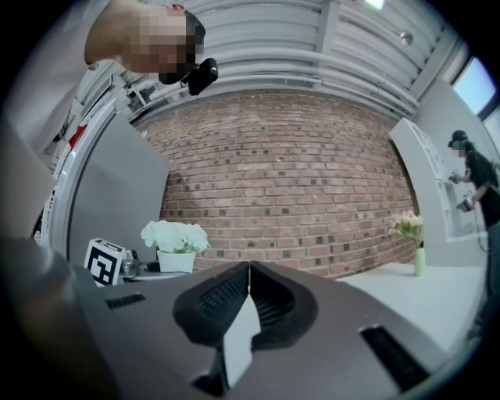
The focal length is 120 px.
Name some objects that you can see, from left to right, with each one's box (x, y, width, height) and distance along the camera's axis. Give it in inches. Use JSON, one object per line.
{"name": "white flowers", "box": [141, 220, 68, 33], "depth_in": 6.5}
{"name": "white flower pot", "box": [157, 250, 39, 23], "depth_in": 6.5}

